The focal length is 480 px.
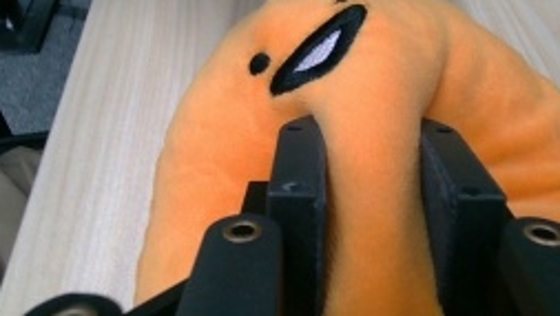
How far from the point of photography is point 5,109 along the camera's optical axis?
1112mm

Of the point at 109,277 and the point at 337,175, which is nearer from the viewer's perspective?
the point at 337,175

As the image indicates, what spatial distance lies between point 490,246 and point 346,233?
0.022 m

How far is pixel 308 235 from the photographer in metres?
0.072

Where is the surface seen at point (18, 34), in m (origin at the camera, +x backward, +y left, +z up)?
(-1.224, 0.648, 0.311)

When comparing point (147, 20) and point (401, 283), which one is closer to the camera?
point (401, 283)

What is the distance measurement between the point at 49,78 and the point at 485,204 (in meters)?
1.239

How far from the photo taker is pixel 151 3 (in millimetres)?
260

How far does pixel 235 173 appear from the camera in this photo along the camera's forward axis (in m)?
0.100

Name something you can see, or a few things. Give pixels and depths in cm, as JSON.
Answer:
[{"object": "orange plush toy", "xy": [368, 109], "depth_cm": 8.4}]

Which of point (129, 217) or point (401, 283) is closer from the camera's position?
point (401, 283)

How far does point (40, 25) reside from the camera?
124.1 cm

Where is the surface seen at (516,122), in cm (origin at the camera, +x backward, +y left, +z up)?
(-9.5, -4.9, 0.7)

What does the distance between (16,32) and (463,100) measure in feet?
4.471

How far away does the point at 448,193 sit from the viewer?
0.231ft

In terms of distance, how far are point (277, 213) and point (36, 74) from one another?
1.252 metres

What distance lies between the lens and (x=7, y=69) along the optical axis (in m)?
1.180

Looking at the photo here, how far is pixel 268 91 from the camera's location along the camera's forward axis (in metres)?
0.101
